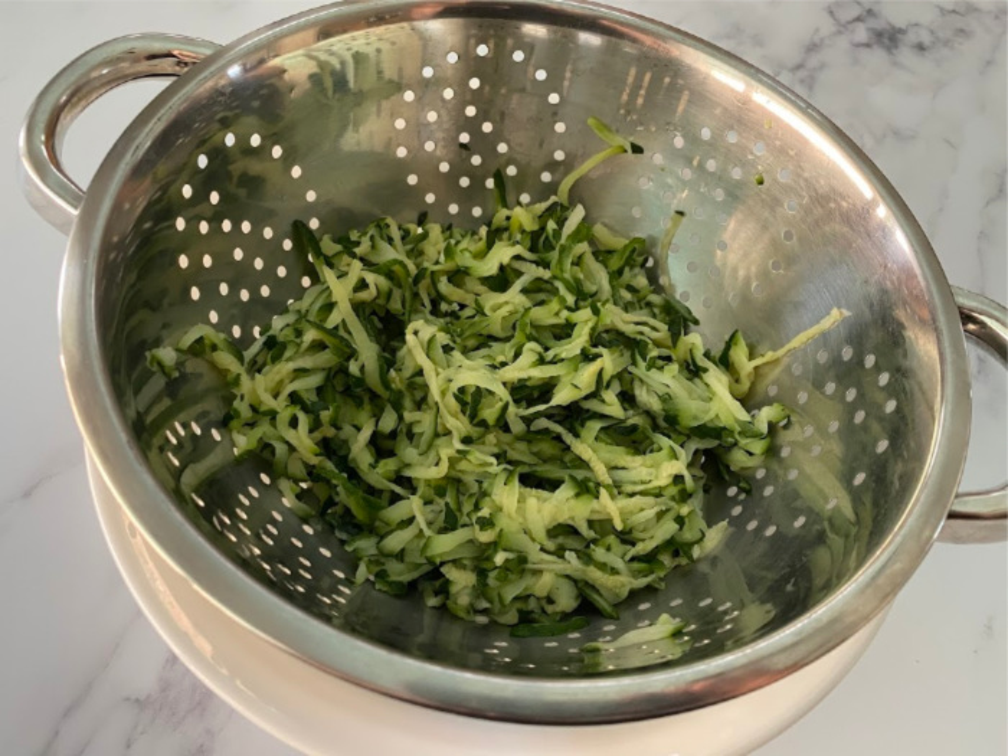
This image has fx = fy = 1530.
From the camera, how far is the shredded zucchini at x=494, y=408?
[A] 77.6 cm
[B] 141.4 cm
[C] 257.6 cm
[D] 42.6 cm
D
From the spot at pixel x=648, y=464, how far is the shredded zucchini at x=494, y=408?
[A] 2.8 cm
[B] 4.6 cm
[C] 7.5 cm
B
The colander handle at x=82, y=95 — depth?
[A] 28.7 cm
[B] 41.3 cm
B
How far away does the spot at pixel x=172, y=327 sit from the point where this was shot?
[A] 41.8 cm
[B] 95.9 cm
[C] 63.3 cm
A
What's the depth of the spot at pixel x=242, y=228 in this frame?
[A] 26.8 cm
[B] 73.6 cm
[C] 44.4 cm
C
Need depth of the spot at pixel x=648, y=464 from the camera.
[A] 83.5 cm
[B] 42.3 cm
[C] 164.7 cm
B
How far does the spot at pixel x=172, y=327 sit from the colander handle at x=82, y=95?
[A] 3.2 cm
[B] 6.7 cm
B
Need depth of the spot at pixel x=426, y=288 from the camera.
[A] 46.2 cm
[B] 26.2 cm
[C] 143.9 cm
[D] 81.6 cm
A
